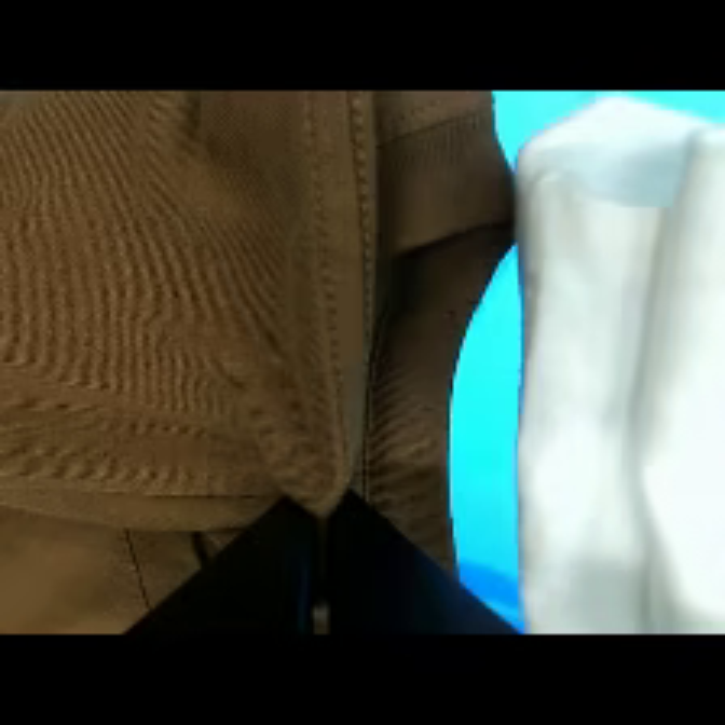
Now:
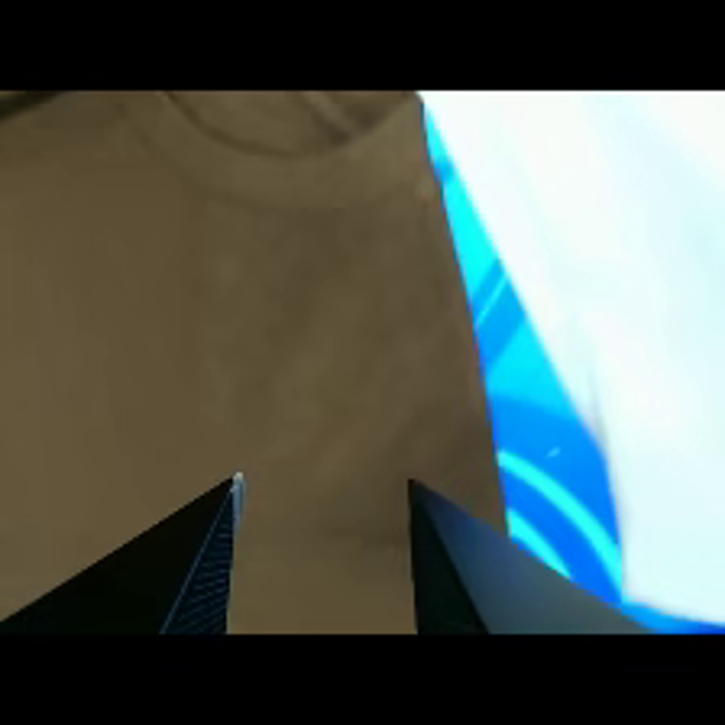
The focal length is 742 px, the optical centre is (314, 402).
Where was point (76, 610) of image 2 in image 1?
on the gripper
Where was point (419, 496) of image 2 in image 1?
on the gripper
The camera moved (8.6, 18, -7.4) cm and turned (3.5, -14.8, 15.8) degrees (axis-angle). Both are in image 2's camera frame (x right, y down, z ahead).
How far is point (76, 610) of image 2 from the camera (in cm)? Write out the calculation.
In image 1: it moves with the camera, so can't triangulate
Estimated depth ≈ 12.8 cm
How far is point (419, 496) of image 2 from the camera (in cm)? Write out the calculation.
In image 1: it moves with the camera, so can't triangulate
Estimated depth ≈ 18.4 cm
